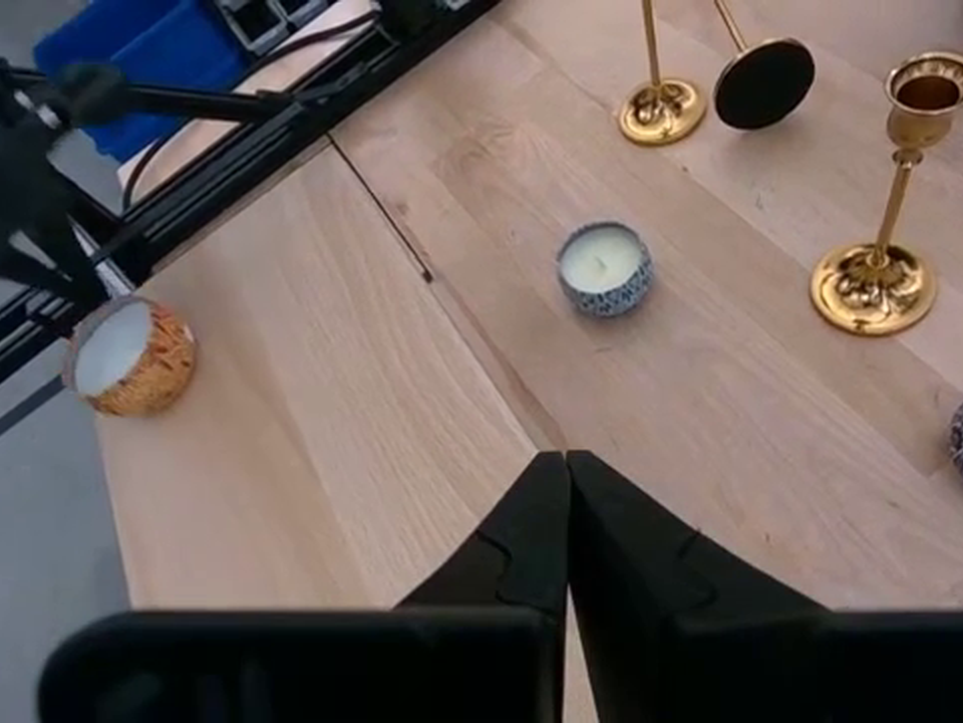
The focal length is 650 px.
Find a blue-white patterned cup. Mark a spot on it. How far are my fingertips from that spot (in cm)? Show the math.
Where the fingertips would meet: at (562, 477), depth ≈ 10.9 cm
Blue-white patterned cup: at (608, 302), depth ≈ 42.4 cm
Ahead = object depth - fingertip depth = 42.4 - 10.9 = 31.5 cm
Right of the fingertips ≈ 6.1 cm
Down from the fingertips ≈ -6.0 cm
Distance = √(ahead² + right² + down²) = √(31.5² + 6.1² + (-6.0)²) = 32.6 cm
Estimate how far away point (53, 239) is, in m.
0.336
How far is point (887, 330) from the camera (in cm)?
37.6
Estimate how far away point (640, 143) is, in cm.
50.2
